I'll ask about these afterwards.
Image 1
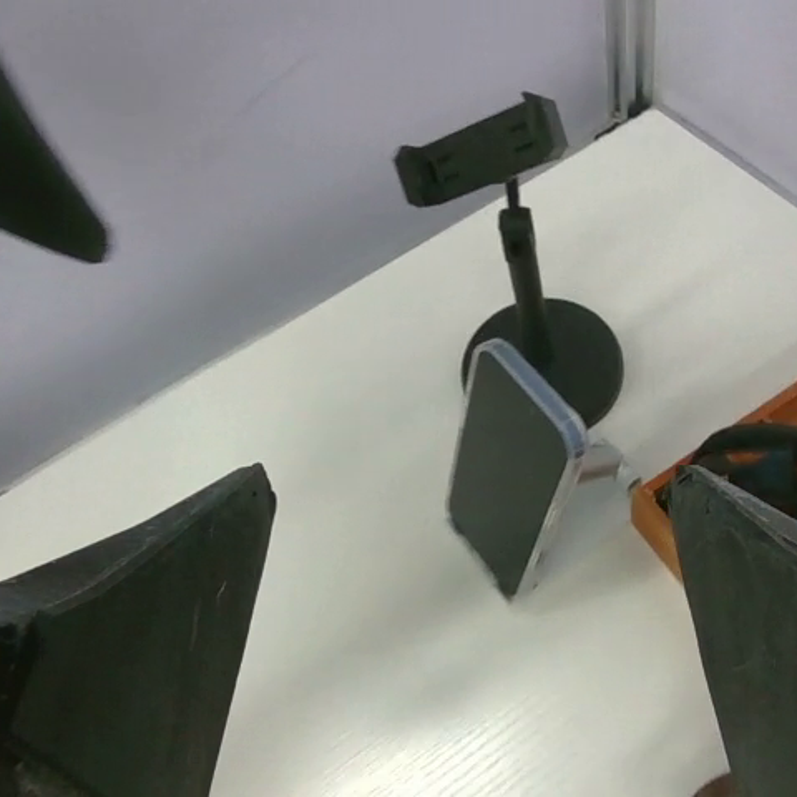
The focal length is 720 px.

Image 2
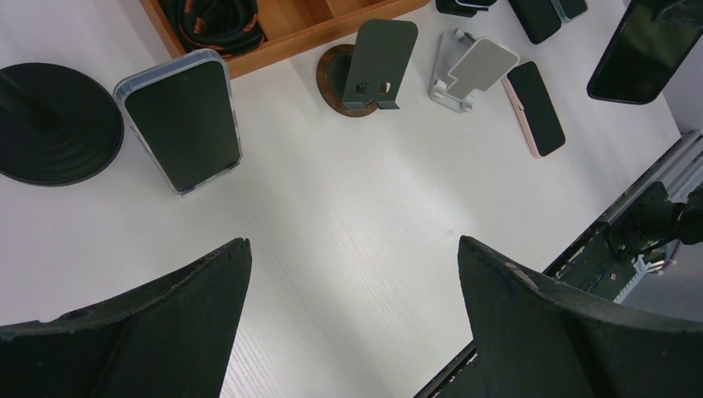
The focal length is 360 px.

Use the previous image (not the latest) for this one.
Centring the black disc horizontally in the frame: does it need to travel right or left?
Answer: Left.
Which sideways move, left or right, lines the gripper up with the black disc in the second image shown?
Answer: Left.
